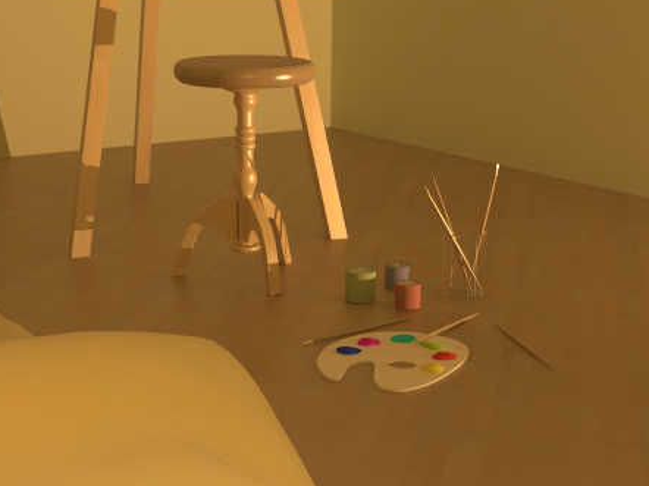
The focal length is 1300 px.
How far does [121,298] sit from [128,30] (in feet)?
7.61

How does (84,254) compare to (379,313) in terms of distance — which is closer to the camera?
(379,313)

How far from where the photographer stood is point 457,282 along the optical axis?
314 centimetres

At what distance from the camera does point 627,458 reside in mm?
2213

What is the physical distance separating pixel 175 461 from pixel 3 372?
0.60 ft

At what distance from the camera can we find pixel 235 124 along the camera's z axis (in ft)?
18.3

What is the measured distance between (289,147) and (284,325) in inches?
96.0

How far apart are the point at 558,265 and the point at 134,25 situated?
240 centimetres

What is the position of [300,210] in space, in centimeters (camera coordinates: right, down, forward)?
(-8, -10, 412)

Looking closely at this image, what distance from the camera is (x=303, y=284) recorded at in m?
3.27

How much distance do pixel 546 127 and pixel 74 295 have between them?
2190mm

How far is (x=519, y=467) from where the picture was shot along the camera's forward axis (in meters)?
2.17

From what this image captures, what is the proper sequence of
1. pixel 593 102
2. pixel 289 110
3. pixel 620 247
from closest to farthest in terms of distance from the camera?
pixel 620 247 → pixel 593 102 → pixel 289 110

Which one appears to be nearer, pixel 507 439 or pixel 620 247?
pixel 507 439

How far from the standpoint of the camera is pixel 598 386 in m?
2.56

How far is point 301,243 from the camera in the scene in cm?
370

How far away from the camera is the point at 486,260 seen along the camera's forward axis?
3524 mm

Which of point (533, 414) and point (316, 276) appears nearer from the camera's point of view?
point (533, 414)

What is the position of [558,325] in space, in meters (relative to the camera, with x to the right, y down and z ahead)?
(0.53, 0.19, 2.96)

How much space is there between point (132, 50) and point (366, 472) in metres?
3.40

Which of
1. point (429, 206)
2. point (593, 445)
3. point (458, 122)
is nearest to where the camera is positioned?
point (593, 445)

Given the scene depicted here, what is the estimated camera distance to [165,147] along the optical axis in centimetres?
527

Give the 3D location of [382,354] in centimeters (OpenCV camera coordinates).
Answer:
(12, 23, 272)
